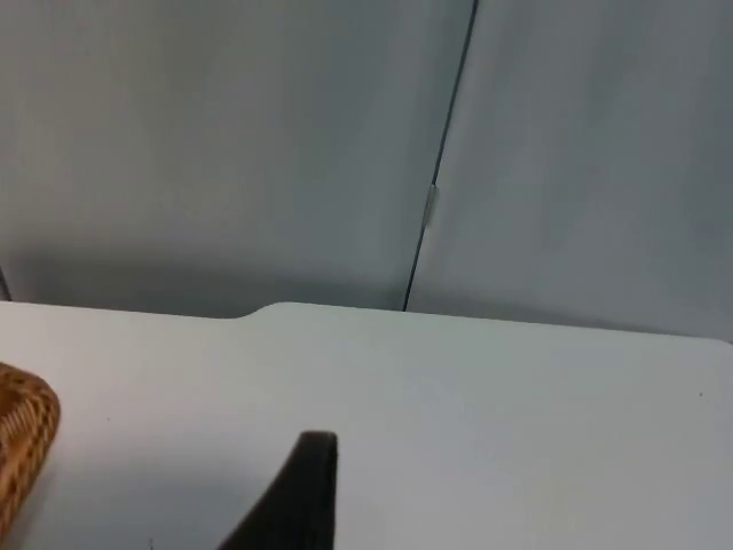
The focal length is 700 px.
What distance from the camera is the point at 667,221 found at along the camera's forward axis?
0.668m

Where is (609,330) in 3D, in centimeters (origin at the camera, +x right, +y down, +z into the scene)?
(25.4, 3.7, 72.9)

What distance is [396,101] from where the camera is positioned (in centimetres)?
58.2

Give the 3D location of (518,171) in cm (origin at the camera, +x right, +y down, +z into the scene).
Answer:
(13.7, -11.1, 62.9)

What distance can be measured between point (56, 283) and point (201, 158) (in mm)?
226

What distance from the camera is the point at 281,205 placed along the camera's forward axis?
656 millimetres

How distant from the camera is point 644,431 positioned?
63.3 cm

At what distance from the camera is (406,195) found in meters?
0.647

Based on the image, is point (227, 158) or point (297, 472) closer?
point (297, 472)

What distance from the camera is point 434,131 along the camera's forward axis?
1.970 ft

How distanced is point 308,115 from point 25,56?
0.736ft

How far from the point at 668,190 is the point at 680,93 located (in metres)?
0.099

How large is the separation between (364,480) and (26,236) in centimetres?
40.2

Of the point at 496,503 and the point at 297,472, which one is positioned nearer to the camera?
the point at 297,472

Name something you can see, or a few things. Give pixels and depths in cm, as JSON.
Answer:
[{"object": "grey partition wall", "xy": [229, 149], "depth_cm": 61.3}]

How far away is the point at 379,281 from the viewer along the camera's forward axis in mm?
723

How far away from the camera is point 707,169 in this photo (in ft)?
2.059

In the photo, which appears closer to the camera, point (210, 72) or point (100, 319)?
point (210, 72)
